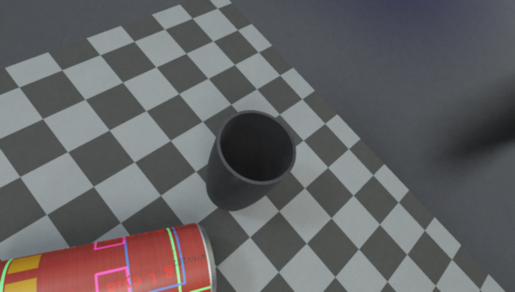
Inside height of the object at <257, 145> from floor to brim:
76 millimeters
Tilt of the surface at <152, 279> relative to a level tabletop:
13 deg
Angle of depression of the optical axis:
58 deg
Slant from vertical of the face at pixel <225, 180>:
1 deg
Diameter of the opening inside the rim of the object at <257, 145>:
51 millimeters
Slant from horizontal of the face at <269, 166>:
86 deg
